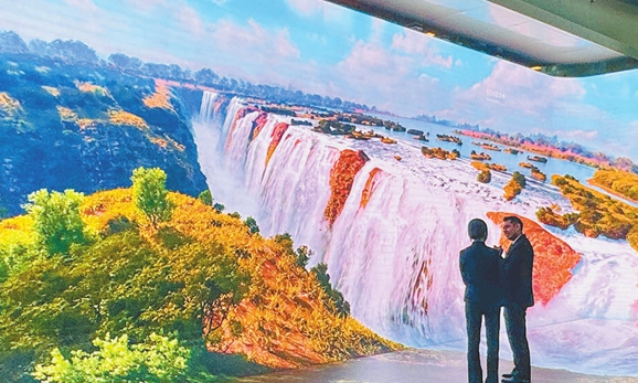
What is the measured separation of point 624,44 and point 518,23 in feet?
5.76

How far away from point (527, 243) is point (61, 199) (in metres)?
3.62

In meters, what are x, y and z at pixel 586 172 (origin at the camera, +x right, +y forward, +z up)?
(3.96, 9.72, 0.27)

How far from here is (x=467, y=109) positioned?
341 inches

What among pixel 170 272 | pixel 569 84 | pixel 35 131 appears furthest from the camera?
pixel 569 84

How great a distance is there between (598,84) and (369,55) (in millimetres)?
3564

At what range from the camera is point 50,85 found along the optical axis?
5084 mm

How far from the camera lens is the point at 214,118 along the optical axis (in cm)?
630

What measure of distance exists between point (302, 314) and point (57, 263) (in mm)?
2651

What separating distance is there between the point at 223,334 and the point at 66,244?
1.70 m

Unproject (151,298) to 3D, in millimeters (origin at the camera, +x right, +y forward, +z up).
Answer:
(-1403, 5795, -919)

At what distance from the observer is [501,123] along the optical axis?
919 cm

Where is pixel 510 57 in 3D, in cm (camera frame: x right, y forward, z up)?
(244, 857, 168)

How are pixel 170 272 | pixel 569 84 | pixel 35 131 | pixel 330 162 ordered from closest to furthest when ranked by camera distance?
pixel 35 131 < pixel 170 272 < pixel 330 162 < pixel 569 84

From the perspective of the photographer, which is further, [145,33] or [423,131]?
[423,131]

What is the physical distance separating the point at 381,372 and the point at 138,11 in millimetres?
3761

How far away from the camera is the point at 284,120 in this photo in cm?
700

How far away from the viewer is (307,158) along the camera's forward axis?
7460 millimetres

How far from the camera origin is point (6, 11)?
15.8 feet

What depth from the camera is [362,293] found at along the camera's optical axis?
769 cm

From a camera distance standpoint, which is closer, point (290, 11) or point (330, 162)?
point (290, 11)

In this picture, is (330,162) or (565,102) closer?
(330,162)

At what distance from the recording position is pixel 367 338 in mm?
7482
